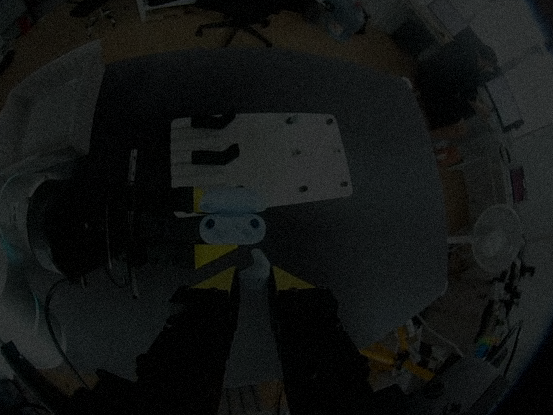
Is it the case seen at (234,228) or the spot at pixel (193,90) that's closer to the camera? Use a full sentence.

Of the spot at pixel (193,90) and the case seen at (234,228), the one nearer the lens is the case seen at (234,228).

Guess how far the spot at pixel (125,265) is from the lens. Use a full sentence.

The camera sees the spot at pixel (125,265) at a depth of 128 millimeters.

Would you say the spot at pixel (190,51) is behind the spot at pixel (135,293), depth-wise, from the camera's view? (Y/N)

Y

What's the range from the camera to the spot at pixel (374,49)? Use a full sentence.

The camera is separated from the spot at pixel (374,49) by 1563 millimeters.

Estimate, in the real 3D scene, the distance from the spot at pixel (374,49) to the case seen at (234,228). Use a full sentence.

The case seen at (234,228) lies at a distance from the spot at pixel (374,49) of about 2487 millimeters.

